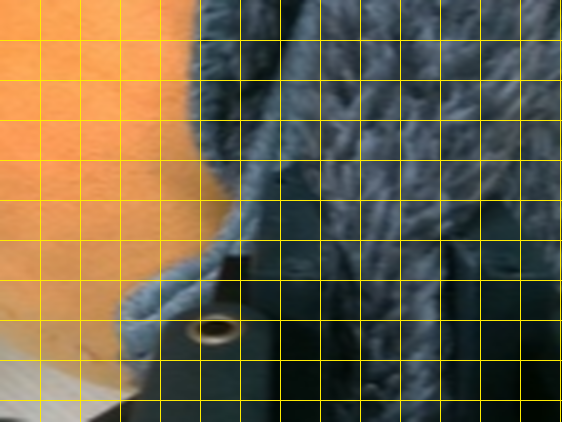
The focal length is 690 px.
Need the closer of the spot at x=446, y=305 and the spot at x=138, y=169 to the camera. the spot at x=446, y=305
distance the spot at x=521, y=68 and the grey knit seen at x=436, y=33 0.011 metres
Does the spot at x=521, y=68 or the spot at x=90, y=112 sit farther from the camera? the spot at x=90, y=112
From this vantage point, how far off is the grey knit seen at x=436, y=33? 0.076 metres
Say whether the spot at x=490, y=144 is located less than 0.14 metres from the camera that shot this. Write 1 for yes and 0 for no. 1
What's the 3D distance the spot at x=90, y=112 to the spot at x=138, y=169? 0.012 metres
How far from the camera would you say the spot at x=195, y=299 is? 0.095 metres
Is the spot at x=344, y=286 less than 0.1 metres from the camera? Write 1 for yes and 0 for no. 1
